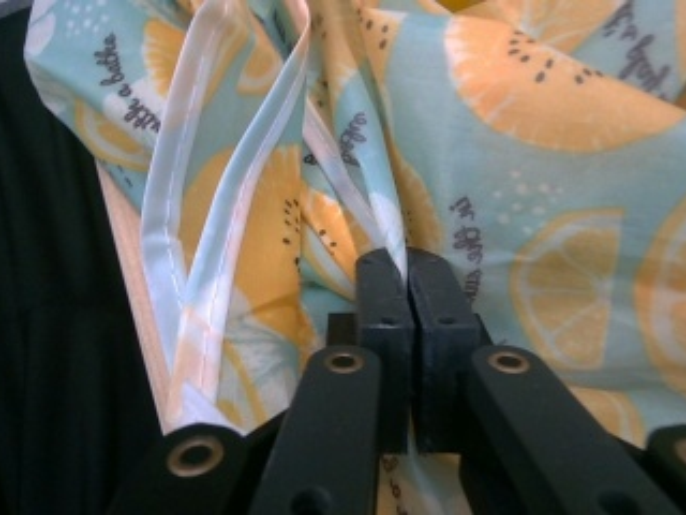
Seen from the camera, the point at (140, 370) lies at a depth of 0.192 m.
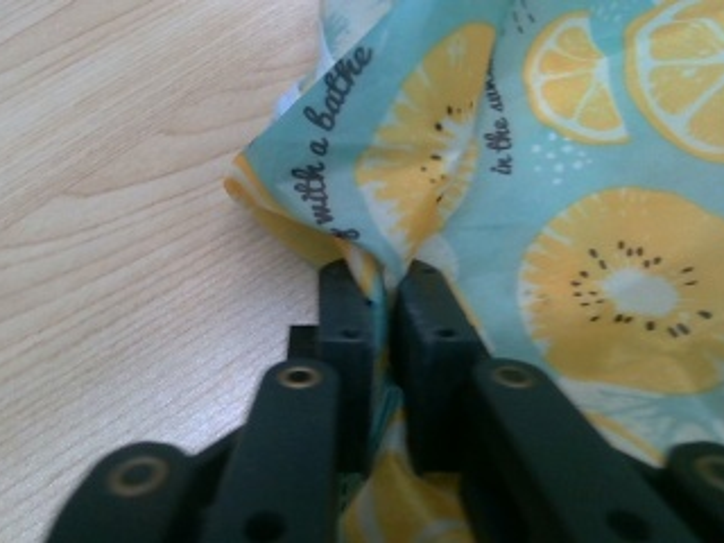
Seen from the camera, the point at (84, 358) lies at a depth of 0.107 m.
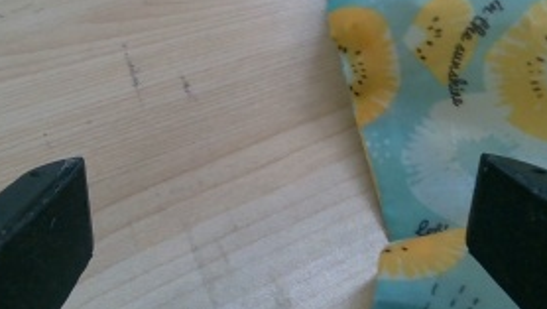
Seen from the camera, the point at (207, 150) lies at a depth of 0.168 m.
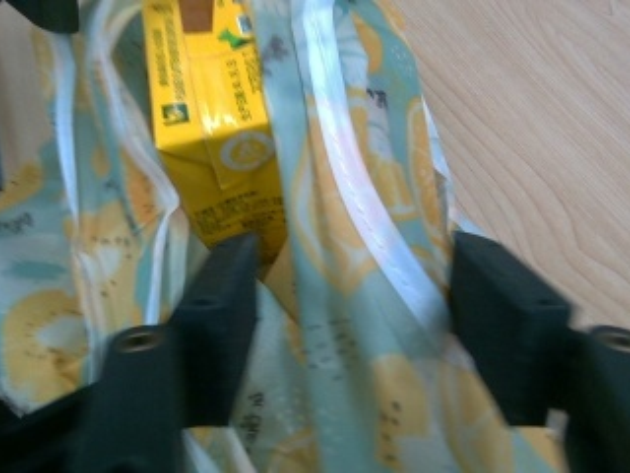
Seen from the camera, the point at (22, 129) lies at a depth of 0.253 m.
